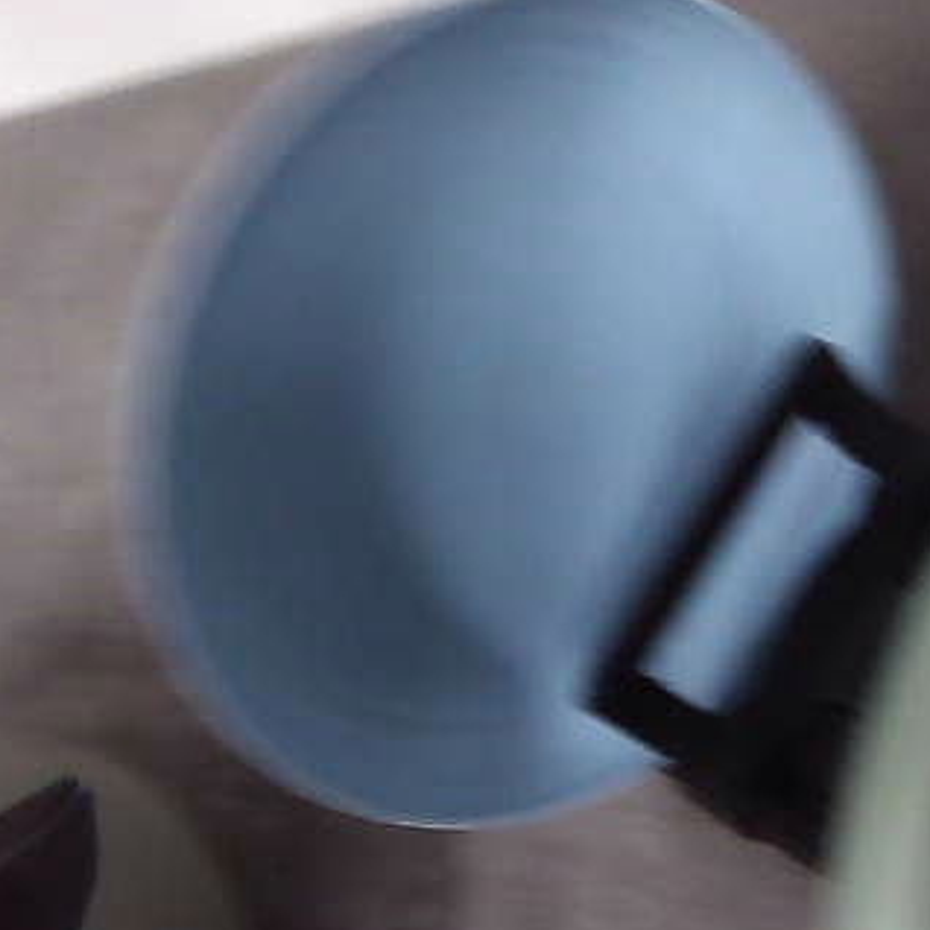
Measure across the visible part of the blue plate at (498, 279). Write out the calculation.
Physical size ≈ 19.0 cm
Edge pixels: (257, 761), (702, 1)
Size in the image = √((702 − 257)² + (761 − 1)²) = 881 px
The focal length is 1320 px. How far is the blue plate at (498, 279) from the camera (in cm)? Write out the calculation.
Distance from the camera = focal length × physical size / size in the image = 1320 × 19.0 / 881 = 28.5 cm
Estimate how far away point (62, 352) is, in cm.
59.8
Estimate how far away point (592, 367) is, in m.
0.330
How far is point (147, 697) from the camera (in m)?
0.485
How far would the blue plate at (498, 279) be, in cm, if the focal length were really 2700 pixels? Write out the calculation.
Distance from the camera = focal length × physical size / size in the image = 2700 × 19.0 / 881 = 58.2 cm
